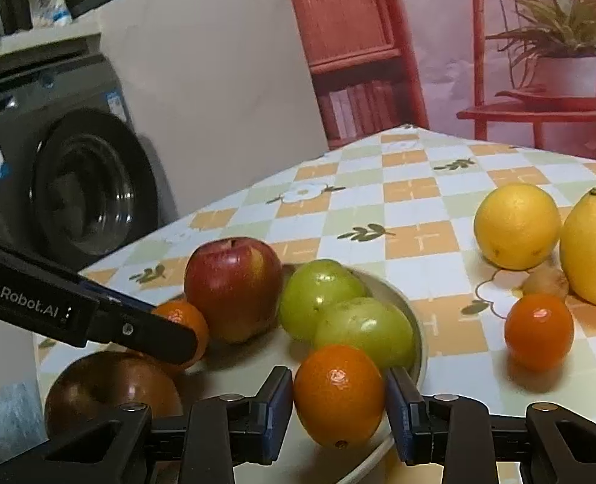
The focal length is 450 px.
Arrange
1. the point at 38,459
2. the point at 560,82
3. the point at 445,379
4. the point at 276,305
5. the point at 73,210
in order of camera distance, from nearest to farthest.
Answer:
the point at 38,459 → the point at 445,379 → the point at 276,305 → the point at 560,82 → the point at 73,210

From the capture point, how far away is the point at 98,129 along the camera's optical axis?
1.11 metres

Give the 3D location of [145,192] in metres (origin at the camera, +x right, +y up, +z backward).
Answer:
(-0.443, 0.145, -1.254)

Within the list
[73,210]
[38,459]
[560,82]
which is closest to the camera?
[38,459]

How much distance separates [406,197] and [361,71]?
49.7 centimetres

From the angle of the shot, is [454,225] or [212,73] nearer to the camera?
[454,225]

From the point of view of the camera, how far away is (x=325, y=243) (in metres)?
0.37

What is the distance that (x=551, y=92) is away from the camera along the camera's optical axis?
2.471 feet

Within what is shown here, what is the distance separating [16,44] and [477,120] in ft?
3.53

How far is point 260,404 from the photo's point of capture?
0.10 m

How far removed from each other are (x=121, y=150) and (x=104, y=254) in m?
0.31

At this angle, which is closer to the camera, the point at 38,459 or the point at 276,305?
the point at 38,459

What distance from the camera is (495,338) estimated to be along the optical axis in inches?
8.63

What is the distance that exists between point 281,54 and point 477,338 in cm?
106.3

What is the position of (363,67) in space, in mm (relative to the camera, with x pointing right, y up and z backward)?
(119, 339, -820)

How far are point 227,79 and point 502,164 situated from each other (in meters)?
0.94

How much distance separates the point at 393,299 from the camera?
0.23 metres

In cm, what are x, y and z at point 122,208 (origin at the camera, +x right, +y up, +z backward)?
(-50.4, 10.0, -122.6)

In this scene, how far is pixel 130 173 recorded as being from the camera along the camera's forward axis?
122.8cm

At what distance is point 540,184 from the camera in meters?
0.37

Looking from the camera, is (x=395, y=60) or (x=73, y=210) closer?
(x=395, y=60)

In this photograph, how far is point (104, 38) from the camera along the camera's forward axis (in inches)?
47.35

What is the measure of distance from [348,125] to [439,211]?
0.54 meters
